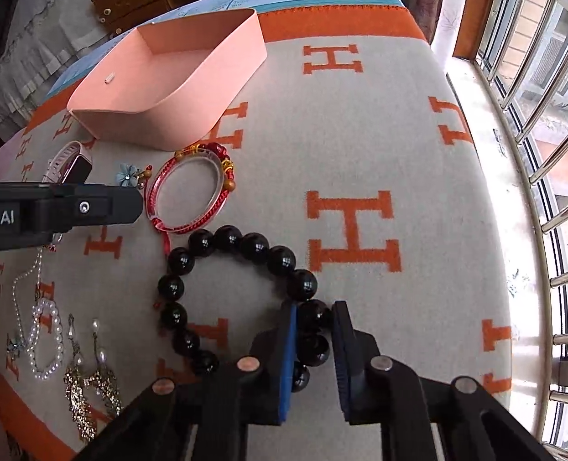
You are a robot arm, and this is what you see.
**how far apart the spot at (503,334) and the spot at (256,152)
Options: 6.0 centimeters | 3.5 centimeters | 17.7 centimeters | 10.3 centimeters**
17.7 centimeters

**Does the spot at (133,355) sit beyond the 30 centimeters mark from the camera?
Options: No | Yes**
No

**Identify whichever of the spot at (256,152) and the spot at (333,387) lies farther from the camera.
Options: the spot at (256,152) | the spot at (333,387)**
the spot at (256,152)

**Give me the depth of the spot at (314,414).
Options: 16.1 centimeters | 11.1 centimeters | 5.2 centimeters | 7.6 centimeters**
11.1 centimeters

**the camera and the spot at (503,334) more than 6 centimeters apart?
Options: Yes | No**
Yes

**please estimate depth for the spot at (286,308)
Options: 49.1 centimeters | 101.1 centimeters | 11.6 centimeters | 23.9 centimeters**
11.6 centimeters

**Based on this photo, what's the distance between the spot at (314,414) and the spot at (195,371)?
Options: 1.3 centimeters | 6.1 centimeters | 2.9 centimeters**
6.1 centimeters

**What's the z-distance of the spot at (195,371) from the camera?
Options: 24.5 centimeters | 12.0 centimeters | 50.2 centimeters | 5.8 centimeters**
12.0 centimeters

